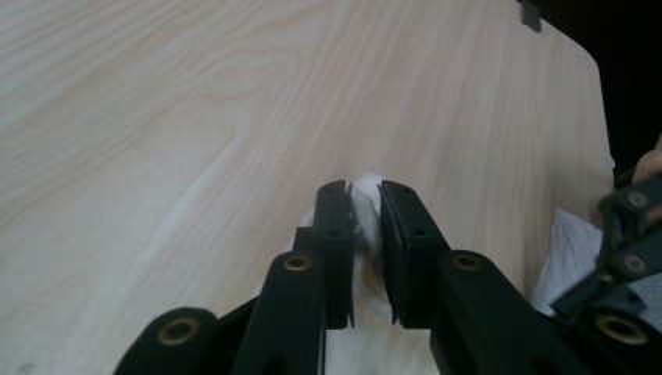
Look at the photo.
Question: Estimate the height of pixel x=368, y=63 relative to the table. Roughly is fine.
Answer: 0 centimetres.

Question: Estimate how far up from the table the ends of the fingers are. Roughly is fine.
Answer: 3 centimetres.

